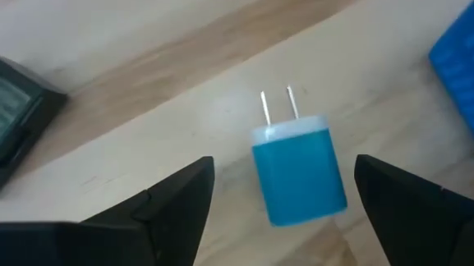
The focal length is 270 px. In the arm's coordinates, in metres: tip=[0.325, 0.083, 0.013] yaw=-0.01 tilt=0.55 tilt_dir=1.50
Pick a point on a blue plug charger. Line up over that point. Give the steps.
Blue plug charger: pixel (299, 171)
Going straight down, the gripper lands at: (288, 167)
Gap right in the picture ≈ 0.003 m
Gap up in the picture ≈ -0.002 m
Picture right, in the arm's axes = (cos(yaw), sin(yaw)) = (cos(-0.01), sin(-0.01)) = (1.000, -0.010)
Picture up, in the arm's axes = (-sin(yaw), cos(yaw)) = (0.010, 1.000)
Move = gap right · picture right + gap up · picture up = 0.003 · (1.000, -0.010) + (-0.002) · (0.010, 1.000) = (0.003, -0.002) m
Target = tip + move = (0.325, 0.083) + (0.003, -0.002) = (0.328, 0.081) m
Length of the move = √(0.003² + (-0.002)²) = 0.004 m
Already lined up (within 0.02 m)? 0.004 < 0.02, so yes
